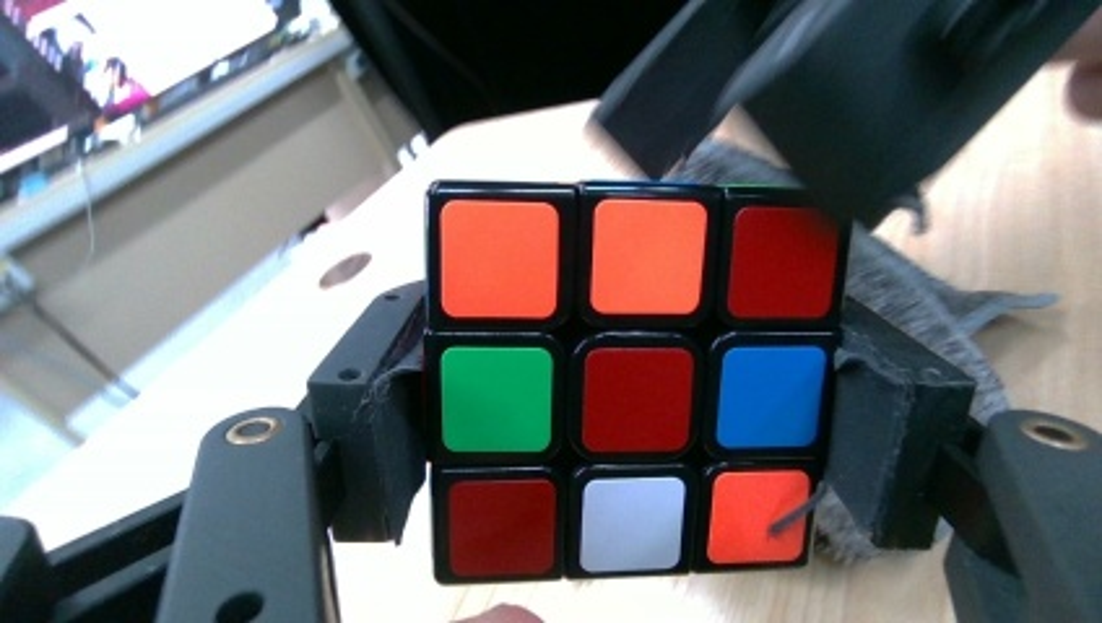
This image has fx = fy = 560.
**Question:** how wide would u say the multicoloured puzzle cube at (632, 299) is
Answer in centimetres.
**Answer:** 6.2

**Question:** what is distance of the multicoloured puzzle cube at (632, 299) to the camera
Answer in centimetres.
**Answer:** 8.4

